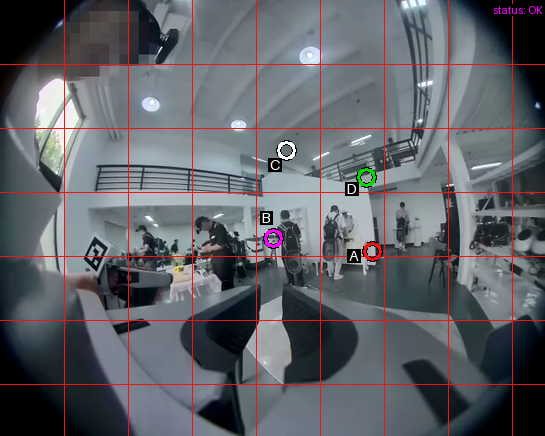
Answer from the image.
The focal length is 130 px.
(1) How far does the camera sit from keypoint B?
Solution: 4.57 metres
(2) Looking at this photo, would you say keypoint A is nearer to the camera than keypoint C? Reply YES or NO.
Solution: YES
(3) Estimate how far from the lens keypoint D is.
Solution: 3.76 metres
